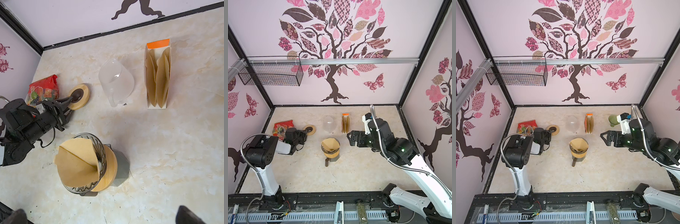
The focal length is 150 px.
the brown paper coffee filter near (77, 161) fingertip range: 23.6 cm
